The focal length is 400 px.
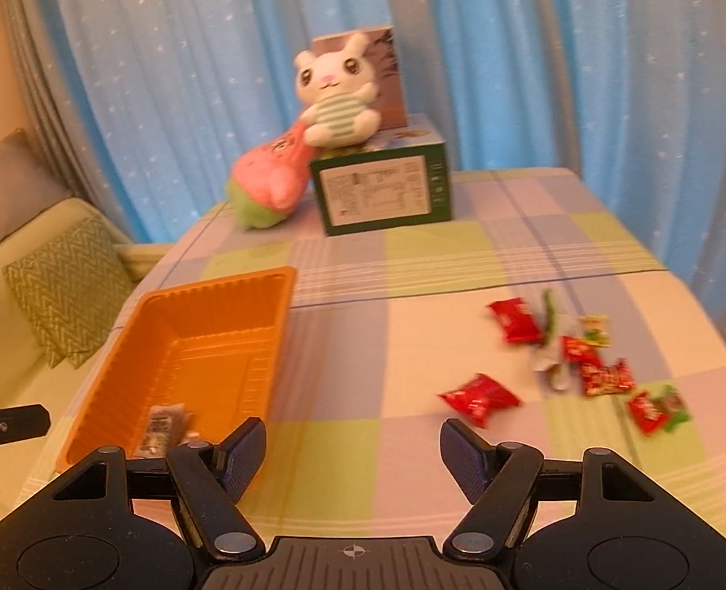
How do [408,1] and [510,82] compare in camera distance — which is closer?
[408,1]

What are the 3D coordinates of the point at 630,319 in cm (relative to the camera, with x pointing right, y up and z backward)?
(29.9, -2.1, -38.4)

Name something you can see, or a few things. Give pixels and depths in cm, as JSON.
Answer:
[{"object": "red candies", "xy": [584, 353], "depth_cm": 33.9}, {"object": "checked tablecloth", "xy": [382, 334], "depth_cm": 44.2}]

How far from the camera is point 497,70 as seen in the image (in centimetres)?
76.5

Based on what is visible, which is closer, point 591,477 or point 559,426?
point 591,477

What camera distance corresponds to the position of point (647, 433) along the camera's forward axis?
26.6 cm

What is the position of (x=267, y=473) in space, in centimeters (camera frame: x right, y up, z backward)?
(-8.2, -15.3, -32.1)

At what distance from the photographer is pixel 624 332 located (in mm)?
371

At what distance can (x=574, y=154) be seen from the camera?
0.717 meters

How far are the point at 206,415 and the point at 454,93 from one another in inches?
29.74

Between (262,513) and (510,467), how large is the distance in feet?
0.904

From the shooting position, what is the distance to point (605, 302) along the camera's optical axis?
0.413 meters

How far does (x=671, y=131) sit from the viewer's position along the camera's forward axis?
24.20 inches

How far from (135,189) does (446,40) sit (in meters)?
1.165

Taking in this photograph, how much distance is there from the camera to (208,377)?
429 mm

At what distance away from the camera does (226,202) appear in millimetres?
891

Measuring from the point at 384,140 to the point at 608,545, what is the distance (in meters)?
0.621

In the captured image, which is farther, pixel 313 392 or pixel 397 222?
pixel 397 222
